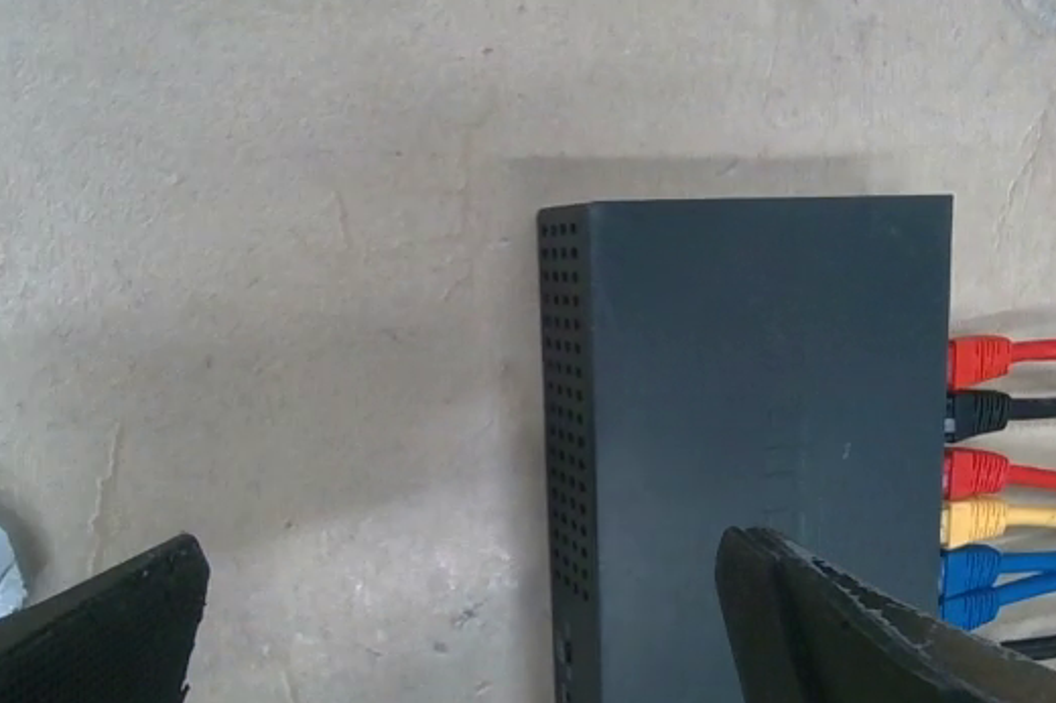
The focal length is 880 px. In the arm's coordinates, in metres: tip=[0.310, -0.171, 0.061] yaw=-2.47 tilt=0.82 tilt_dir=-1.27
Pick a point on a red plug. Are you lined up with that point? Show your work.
Red plug: pixel (979, 354)
Spot straight below the gripper: (405, 490)
Error right in the picture ≈ 0.152 m
Error up in the picture ≈ 0.030 m
Picture right, in the arm's axes = (cos(yaw), sin(yaw)) = (cos(-2.47), sin(-2.47)) = (-0.783, -0.622)
Picture up, in the arm's axes = (-sin(yaw), cos(yaw)) = (0.622, -0.783)
Move = error right * picture right + error up * picture up = 0.152 * (-0.783, -0.622) + 0.030 * (0.622, -0.783) = (-0.100, -0.118) m
Target = tip + move = (0.310, -0.171) + (-0.100, -0.118) = (0.210, -0.289) m
Length of the move = sqrt((-0.100)^2 + (-0.118)^2) = 0.155 m
Lined up (within 0.02 m)? 0.155 >= 0.02, so no
